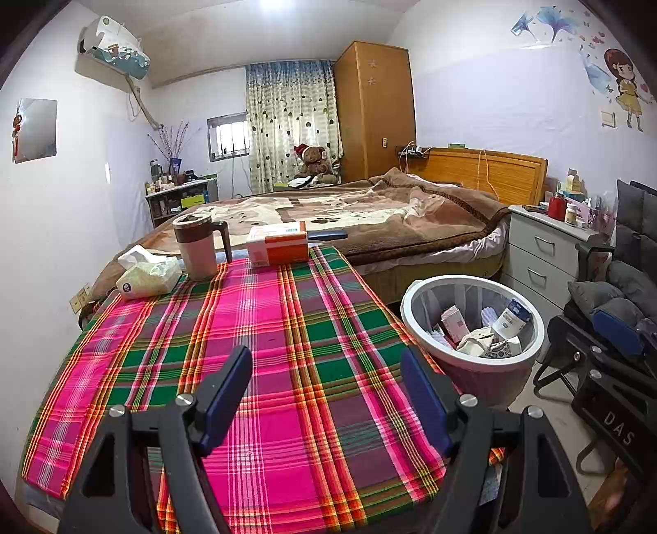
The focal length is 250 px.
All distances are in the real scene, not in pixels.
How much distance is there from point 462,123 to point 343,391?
6.491 feet

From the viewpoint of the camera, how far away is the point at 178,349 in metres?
0.303

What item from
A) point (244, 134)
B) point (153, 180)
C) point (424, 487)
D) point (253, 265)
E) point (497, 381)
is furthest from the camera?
point (244, 134)

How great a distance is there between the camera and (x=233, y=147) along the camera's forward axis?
2.415m

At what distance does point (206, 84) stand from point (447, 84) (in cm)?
246.5

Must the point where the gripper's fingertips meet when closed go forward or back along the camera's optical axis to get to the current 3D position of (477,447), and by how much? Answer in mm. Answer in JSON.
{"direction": "back", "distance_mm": 81}

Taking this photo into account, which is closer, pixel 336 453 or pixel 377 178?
pixel 336 453

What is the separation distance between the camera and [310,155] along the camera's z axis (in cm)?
252.8

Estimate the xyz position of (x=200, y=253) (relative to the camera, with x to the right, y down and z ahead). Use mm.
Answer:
(-255, -61, 472)

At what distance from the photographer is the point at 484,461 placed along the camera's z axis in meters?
0.044

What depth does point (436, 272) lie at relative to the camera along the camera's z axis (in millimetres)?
860

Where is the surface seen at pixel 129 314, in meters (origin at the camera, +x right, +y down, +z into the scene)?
(-0.377, 0.061, 0.379)

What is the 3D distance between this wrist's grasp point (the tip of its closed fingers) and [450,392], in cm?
7.1

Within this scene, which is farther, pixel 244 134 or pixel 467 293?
pixel 244 134

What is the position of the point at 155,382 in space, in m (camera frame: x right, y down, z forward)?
(-0.213, 0.124, 0.247)

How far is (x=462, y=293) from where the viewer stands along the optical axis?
1.435 ft

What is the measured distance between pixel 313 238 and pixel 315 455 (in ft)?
2.502

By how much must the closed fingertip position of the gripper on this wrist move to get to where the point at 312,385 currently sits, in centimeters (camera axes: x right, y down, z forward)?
(-1.3, 7.3, 12.0)

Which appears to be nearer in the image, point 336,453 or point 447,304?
point 336,453

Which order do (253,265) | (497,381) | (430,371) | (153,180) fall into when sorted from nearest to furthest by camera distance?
1. (430,371)
2. (497,381)
3. (253,265)
4. (153,180)

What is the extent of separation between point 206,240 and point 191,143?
260.6cm

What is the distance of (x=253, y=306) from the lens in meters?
0.396

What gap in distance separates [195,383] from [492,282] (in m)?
0.504

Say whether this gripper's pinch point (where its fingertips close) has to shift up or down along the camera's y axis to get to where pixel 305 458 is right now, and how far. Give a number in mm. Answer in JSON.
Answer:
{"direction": "down", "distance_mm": 112}

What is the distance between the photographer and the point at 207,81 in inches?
75.93

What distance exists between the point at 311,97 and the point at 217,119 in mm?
1084

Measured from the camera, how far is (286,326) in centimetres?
34.4
